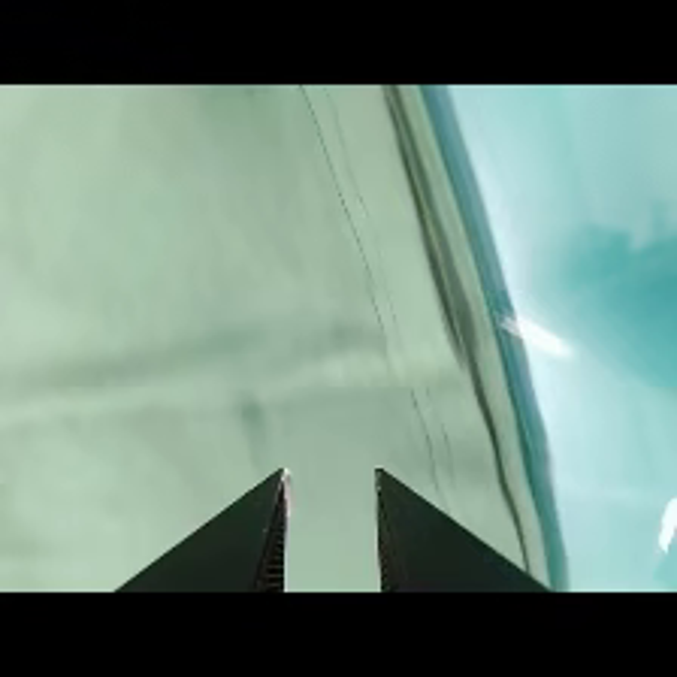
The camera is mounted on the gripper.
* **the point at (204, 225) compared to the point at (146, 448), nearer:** The point at (204, 225)
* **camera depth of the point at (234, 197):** 284 mm
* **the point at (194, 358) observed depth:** 324 mm
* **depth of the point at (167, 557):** 141 mm
